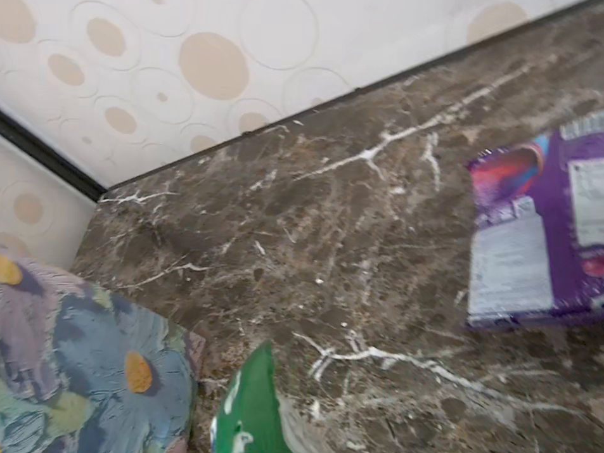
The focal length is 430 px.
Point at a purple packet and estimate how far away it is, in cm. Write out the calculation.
Pixel: (577, 255)
Edge pixels: (568, 123), (597, 320)
Apparent size = √((597 - 568)² + (320 - 123)²) = 199 px
True size ≈ 13.5 cm
Depth = focal length × true size / apparent size = 430 × 13.5 / 199 = 29.2 cm
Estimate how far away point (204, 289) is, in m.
0.552
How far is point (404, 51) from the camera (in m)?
0.520
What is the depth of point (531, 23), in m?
0.431
